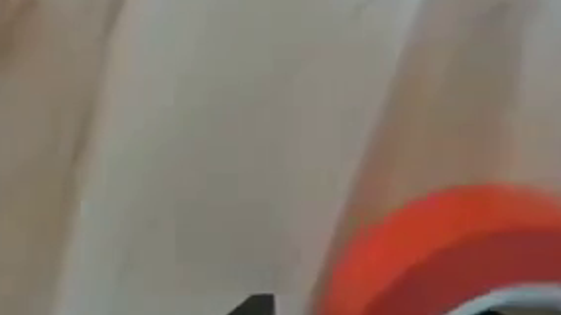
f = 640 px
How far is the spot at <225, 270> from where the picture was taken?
4.8 inches or so.
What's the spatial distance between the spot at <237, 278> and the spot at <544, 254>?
My estimate is 2.2 inches.
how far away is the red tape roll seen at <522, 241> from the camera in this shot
Somewhere near 3.9 inches.
